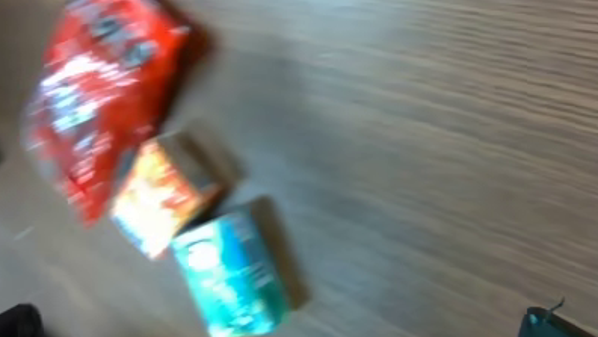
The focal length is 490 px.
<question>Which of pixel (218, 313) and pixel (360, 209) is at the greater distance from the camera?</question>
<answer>pixel (218, 313)</answer>
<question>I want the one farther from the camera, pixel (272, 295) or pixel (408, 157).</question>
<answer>pixel (272, 295)</answer>
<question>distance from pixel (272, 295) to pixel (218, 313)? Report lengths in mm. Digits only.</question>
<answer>37</answer>
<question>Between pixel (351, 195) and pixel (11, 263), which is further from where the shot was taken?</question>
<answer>pixel (11, 263)</answer>
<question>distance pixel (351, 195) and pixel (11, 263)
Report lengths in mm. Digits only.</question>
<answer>433</answer>
